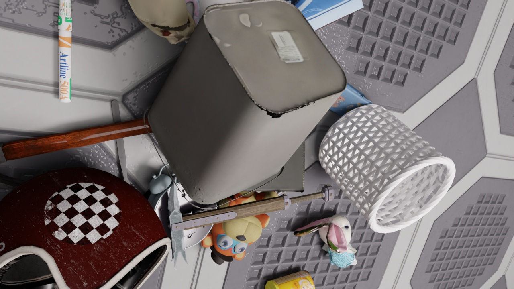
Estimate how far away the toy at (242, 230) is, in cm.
71.5
